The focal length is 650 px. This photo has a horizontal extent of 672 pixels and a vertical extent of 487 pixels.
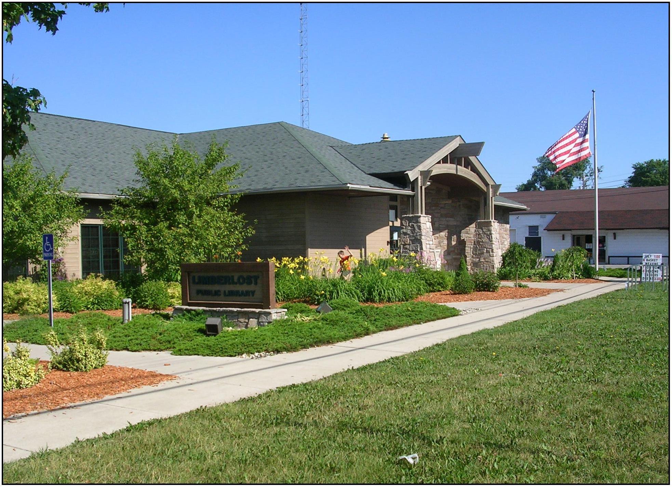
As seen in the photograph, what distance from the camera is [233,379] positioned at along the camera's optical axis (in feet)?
27.7

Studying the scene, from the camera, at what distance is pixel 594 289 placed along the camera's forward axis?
22.2 metres

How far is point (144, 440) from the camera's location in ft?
18.3

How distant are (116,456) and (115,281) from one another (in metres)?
13.7

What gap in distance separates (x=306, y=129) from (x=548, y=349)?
712 inches

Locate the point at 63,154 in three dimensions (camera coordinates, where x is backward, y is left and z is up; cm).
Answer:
(-2020, 843, 275)

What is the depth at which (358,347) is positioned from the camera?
1092 centimetres

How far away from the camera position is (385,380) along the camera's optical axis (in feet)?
25.8

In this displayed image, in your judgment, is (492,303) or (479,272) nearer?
(492,303)

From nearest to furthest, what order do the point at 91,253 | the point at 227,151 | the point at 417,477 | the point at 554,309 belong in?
the point at 417,477 → the point at 554,309 → the point at 91,253 → the point at 227,151

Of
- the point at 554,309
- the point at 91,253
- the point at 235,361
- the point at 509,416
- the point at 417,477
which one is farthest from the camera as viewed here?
the point at 91,253

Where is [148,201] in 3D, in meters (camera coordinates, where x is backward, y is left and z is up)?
(-17.47, 5.01, 1.12)

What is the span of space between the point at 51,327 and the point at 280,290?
656cm

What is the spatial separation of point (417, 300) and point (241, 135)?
10.8m

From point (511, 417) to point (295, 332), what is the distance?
6.08 m

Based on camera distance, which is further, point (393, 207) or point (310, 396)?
point (393, 207)

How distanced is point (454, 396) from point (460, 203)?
2364 centimetres

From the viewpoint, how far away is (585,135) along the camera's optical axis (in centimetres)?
2967

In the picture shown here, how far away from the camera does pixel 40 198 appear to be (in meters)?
15.5

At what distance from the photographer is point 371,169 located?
74.1 feet

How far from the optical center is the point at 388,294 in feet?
57.0

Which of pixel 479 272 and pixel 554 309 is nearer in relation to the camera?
pixel 554 309

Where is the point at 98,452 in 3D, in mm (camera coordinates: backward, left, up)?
(-5273, 1919, -1691)
